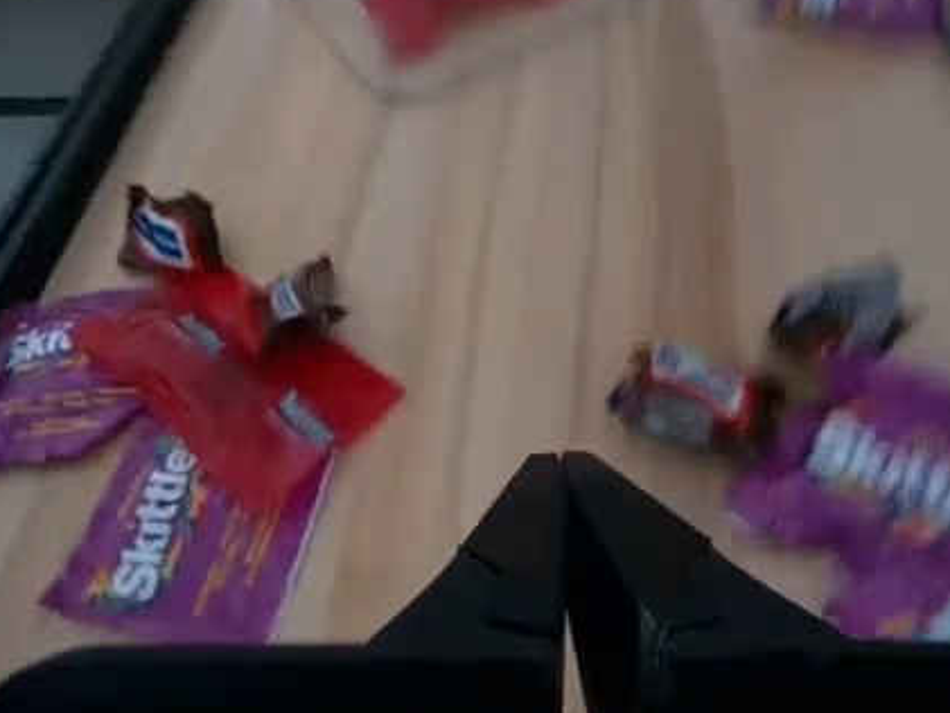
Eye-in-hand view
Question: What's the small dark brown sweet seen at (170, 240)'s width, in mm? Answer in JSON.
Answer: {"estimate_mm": 37}

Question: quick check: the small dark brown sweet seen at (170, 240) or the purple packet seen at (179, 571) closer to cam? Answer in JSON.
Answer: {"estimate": "purple packet"}

